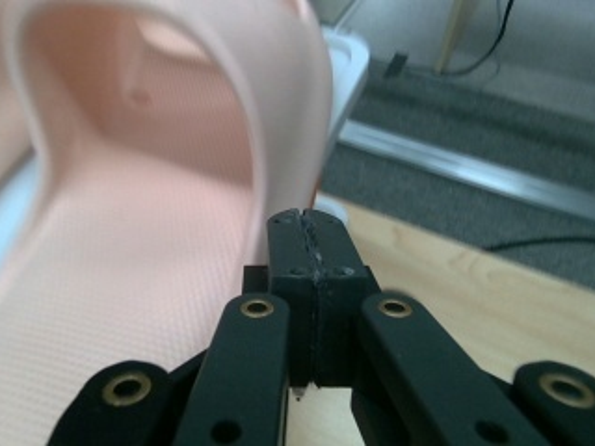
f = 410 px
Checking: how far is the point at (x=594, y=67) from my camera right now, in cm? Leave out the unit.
139.7
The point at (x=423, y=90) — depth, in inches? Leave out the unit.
55.1
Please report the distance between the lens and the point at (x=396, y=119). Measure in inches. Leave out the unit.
52.2
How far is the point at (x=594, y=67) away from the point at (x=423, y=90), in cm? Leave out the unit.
55.5
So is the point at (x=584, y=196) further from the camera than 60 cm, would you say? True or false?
True.
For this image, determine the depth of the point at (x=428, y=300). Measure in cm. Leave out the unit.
32.1
